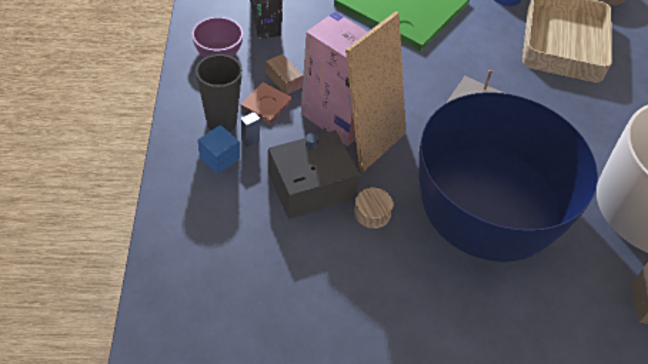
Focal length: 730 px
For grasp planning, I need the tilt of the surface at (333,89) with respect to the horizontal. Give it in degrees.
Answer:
90
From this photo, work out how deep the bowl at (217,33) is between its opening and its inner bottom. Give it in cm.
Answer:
4
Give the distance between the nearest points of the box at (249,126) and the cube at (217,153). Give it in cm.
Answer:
2
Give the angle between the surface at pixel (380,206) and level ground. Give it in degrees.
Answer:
0
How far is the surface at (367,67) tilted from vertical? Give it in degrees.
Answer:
14
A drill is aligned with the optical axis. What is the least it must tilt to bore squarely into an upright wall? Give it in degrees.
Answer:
53
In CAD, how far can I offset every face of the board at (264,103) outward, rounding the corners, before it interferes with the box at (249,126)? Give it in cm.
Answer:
3
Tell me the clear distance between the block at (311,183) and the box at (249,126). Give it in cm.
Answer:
6
